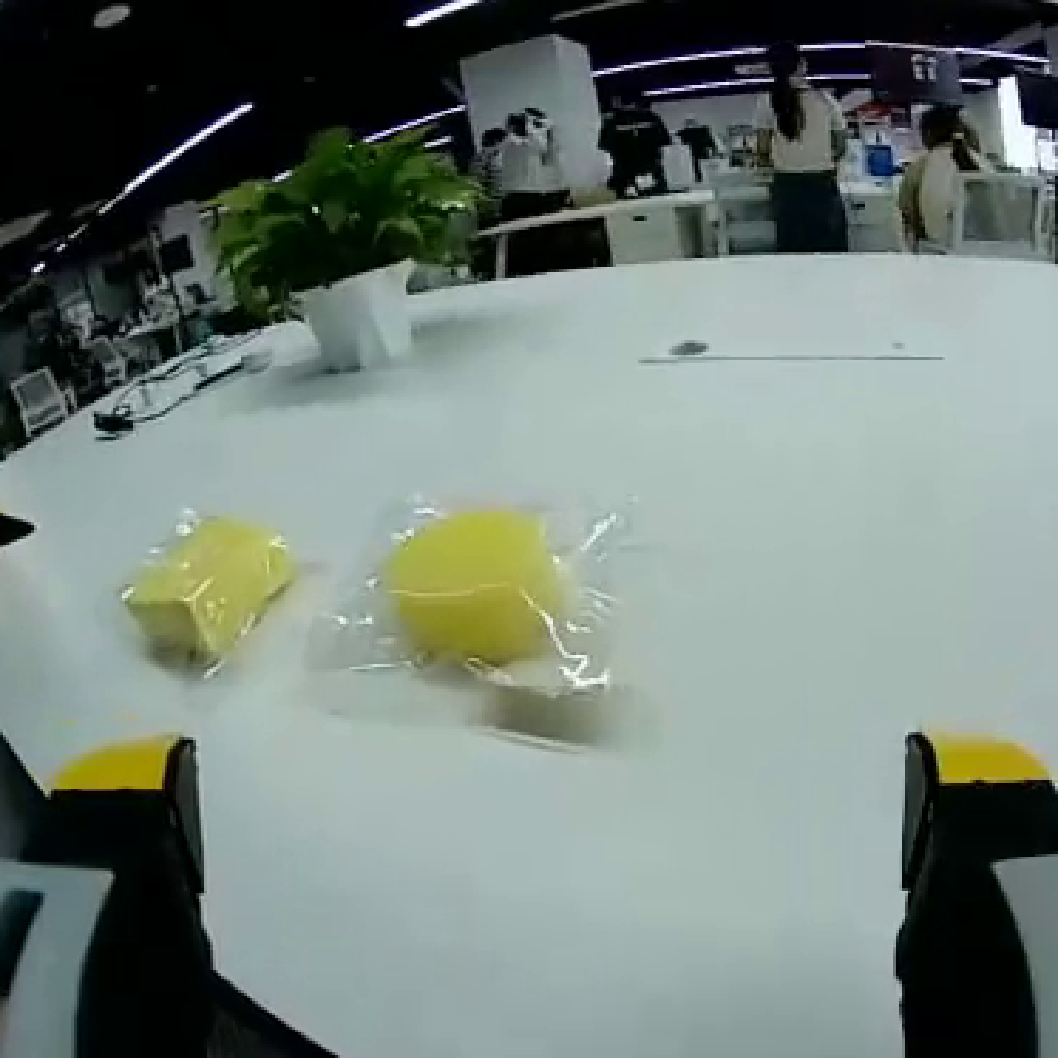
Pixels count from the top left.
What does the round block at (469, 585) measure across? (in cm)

Just about 7.6cm.

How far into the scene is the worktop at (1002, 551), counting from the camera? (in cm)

Somewhere near 23.5cm.

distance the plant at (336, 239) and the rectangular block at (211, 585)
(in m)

The distance is about 0.545m.

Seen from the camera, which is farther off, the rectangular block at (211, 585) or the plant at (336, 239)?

It's the plant.

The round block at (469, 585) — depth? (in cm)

That's 24.3cm.

